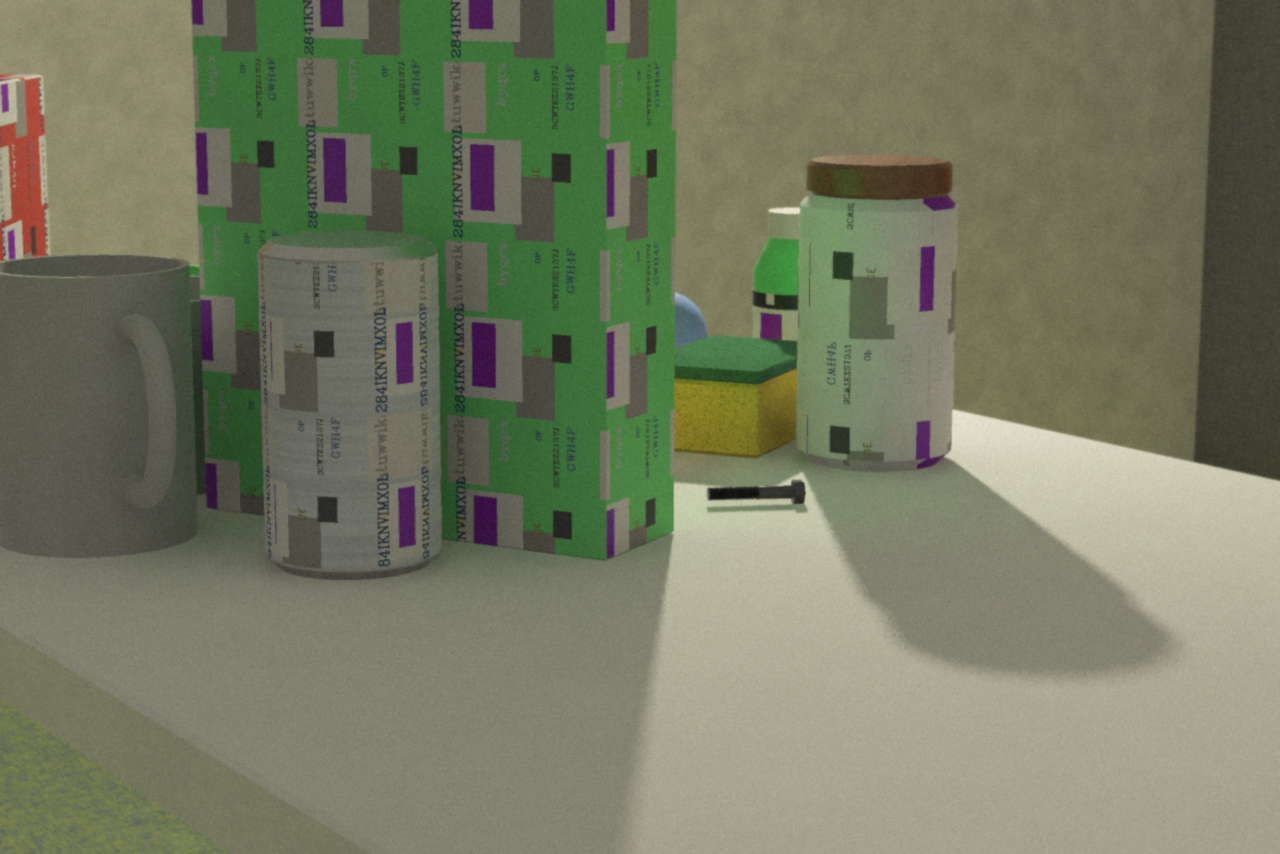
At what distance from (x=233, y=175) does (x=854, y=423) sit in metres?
0.295

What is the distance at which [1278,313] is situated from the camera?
17.448 ft

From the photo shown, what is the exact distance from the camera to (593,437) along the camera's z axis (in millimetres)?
921

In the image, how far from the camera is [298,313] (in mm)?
879

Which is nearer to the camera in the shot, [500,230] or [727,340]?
[500,230]

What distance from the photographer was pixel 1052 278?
17.253 feet

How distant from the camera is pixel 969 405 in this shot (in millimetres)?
5189

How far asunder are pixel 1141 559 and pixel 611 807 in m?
0.345

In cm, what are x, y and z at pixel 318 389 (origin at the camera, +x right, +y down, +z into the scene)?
(-11.6, -1.3, 88.2)

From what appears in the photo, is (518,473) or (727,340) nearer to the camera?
(518,473)

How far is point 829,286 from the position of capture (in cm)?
108.2

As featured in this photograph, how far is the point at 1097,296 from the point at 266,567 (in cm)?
457.6

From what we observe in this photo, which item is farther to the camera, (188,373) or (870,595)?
(188,373)

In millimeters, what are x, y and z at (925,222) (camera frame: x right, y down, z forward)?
(125, -89, 1072)

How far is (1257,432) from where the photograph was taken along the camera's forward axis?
17.728 feet

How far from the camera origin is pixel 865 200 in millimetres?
1072

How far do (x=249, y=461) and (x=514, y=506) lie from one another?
127 mm
